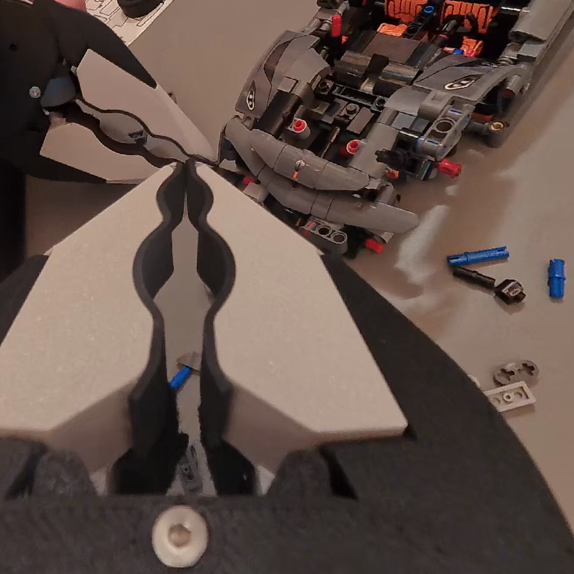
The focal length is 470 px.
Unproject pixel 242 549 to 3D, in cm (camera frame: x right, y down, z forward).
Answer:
(-0.6, 2.6, 5.4)

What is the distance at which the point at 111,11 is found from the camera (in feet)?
1.25

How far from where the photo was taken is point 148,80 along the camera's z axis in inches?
8.93

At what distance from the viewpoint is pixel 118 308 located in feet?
0.26

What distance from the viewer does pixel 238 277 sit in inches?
3.58

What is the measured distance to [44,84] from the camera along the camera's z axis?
0.669 ft

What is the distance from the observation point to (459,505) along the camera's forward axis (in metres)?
0.07

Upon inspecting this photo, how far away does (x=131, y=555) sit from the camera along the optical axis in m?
0.05

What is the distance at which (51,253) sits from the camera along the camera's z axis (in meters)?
0.09

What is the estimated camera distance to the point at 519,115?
26.0 cm

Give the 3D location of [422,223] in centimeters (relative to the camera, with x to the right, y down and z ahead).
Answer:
(6.2, -3.4, 24.9)
